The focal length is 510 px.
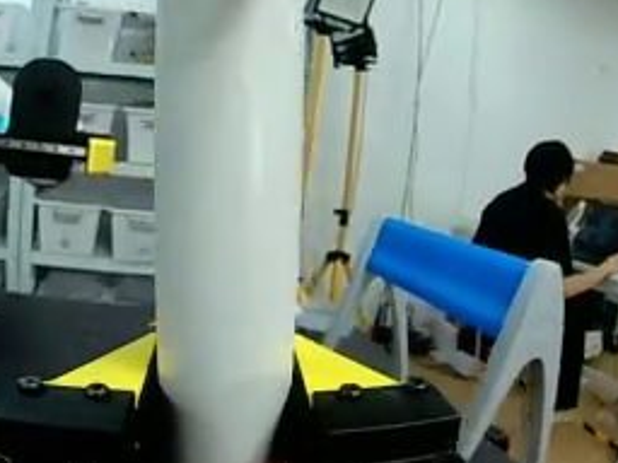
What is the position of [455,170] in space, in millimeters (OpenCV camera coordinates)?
(919, -360, 3083)

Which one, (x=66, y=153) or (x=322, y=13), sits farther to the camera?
(x=322, y=13)

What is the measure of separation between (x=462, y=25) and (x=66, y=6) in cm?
234.9

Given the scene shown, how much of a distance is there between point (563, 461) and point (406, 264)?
1758 mm

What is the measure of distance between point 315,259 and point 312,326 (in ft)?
6.287

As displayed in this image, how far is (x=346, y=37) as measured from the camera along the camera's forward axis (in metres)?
2.327

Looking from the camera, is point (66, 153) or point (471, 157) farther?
point (471, 157)

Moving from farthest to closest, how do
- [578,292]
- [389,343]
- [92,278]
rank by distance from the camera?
[389,343], [92,278], [578,292]

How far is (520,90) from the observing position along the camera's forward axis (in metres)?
3.172

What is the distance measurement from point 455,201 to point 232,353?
318.0 centimetres

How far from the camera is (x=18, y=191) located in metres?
1.863

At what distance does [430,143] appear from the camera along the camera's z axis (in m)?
2.996

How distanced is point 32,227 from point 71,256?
0.209m

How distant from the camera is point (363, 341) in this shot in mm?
925

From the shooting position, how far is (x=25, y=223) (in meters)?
1.898

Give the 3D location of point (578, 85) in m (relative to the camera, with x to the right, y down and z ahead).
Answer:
(2.070, -0.998, 3.350)

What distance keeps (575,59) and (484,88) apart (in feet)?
3.242

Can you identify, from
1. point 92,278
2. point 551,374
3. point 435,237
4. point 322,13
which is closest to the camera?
point 551,374

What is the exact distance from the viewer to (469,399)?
234.4cm

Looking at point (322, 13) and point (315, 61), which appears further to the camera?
point (315, 61)

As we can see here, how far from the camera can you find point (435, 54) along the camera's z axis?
2921 millimetres

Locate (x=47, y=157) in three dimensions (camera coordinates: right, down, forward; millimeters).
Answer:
(-230, -61, 405)

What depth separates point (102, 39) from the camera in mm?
1876
